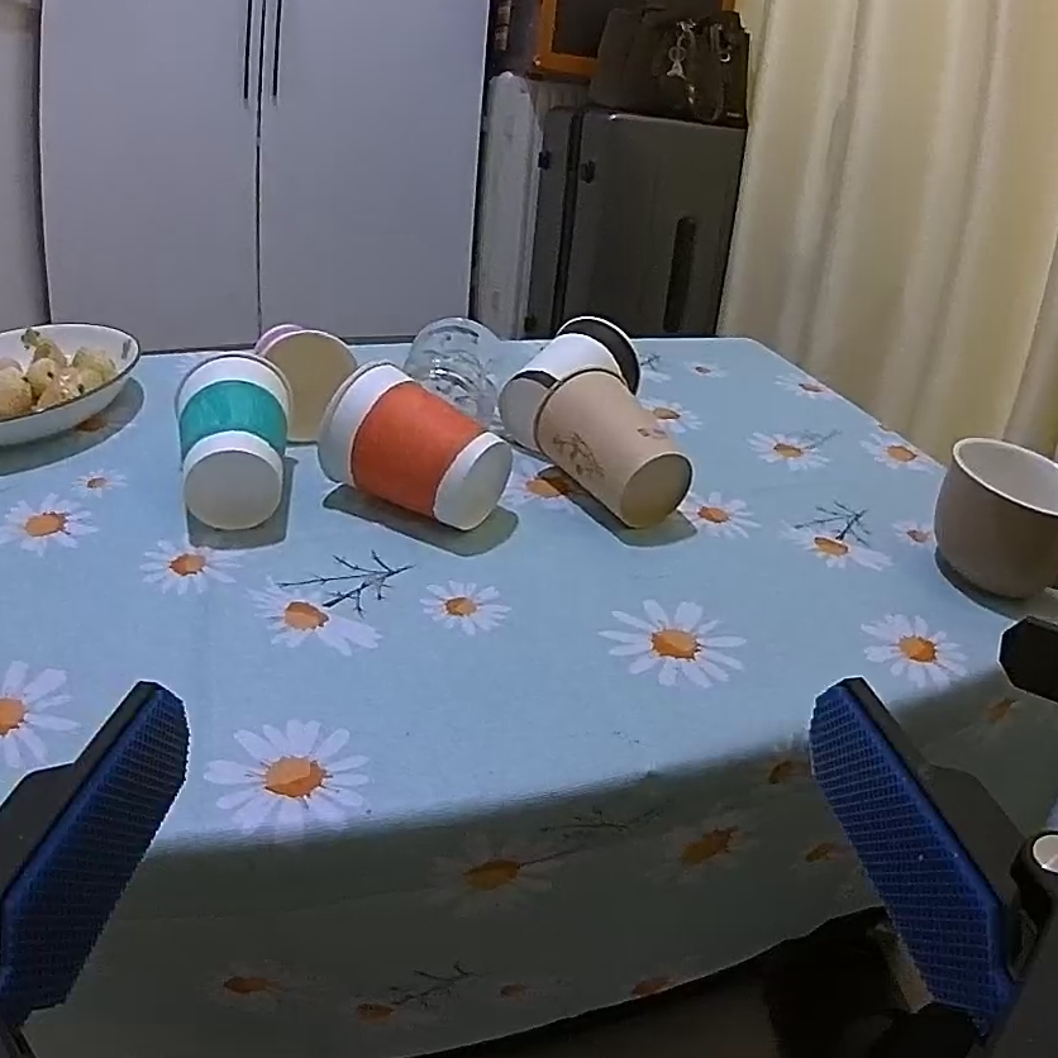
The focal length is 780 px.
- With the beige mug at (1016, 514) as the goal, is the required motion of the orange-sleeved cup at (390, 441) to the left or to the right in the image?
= right
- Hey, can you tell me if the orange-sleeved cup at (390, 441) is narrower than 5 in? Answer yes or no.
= Yes.
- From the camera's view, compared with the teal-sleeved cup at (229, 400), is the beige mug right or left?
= right
